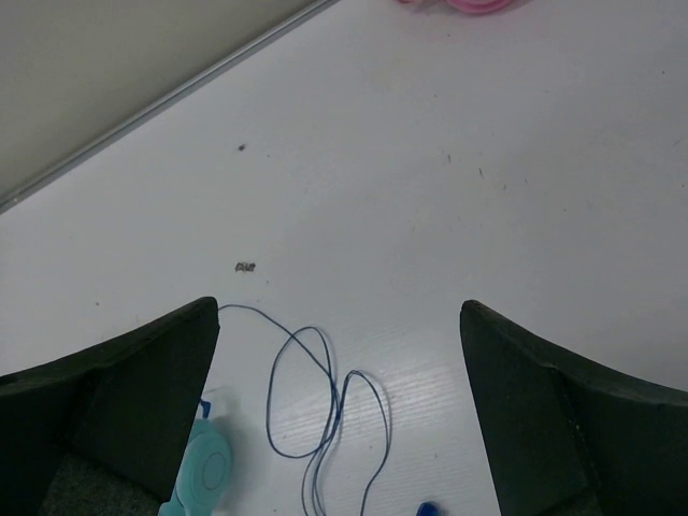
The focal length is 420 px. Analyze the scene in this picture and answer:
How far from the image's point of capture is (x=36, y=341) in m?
0.613

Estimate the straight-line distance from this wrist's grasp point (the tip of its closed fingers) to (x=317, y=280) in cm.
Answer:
30.9

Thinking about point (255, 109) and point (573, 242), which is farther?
point (255, 109)

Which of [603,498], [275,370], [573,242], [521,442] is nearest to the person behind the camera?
[603,498]

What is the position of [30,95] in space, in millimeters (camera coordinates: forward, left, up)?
(617, 477, 236)

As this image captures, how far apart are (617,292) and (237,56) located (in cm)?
57.3

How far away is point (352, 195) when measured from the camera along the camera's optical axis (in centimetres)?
46.8

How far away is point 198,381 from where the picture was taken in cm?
13.1

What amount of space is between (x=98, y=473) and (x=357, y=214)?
0.391m

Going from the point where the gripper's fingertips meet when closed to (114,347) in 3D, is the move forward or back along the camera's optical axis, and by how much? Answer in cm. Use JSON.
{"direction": "back", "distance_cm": 5.3}

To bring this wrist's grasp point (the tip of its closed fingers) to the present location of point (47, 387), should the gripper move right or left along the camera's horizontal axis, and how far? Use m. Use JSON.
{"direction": "left", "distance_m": 0.046}

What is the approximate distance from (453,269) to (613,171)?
163 millimetres

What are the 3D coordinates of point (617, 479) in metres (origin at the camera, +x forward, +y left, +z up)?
(0.062, -0.040, -0.034)

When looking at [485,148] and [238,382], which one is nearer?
[485,148]

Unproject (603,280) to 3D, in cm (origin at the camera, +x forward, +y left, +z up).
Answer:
(34.7, -20.7, -2.1)

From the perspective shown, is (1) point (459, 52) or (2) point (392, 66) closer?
(1) point (459, 52)

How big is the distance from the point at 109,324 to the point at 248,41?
451 millimetres

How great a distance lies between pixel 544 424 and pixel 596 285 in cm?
31.0

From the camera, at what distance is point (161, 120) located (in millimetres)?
643

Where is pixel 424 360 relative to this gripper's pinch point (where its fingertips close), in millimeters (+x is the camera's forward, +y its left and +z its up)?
(238, -71, -78)

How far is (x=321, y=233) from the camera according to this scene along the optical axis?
470mm

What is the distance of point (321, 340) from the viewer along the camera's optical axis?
434 millimetres

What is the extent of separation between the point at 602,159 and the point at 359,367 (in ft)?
0.962

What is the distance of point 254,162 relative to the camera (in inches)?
21.27

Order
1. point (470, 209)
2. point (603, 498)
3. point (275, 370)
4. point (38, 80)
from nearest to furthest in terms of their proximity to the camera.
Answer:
point (603, 498) < point (470, 209) < point (275, 370) < point (38, 80)

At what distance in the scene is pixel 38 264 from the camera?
26.21 inches

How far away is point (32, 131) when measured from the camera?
675mm
